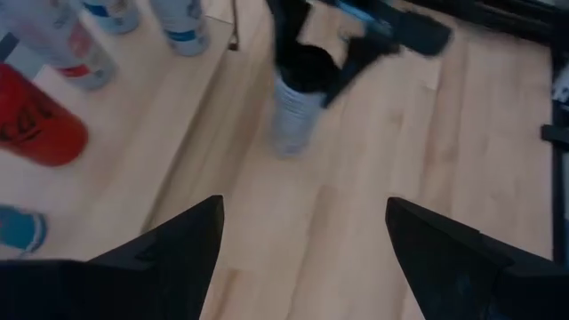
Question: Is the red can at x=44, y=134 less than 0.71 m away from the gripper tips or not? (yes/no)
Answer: Yes.

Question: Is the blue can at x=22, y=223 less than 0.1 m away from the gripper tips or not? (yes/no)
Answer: No.

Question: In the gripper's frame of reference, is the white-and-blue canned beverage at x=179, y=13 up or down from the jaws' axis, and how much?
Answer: Up: 0.102 m.

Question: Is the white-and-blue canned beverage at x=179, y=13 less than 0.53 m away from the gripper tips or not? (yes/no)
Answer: Yes.

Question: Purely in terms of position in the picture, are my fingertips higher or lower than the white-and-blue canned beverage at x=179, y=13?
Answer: Lower.

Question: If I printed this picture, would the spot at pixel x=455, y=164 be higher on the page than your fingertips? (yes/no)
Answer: Yes.

